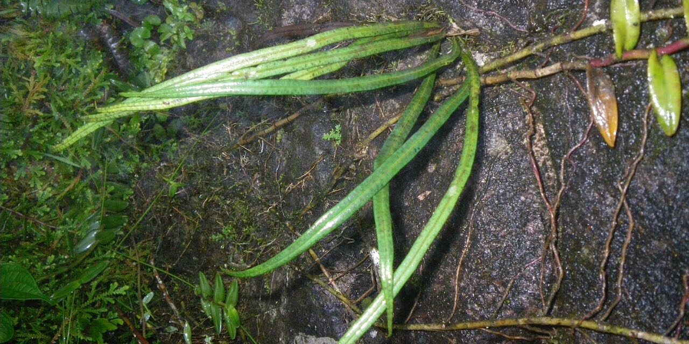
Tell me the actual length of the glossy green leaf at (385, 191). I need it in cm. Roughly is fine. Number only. 18
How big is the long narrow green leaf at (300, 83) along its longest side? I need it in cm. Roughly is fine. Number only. 21
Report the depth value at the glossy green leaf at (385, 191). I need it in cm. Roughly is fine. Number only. 32
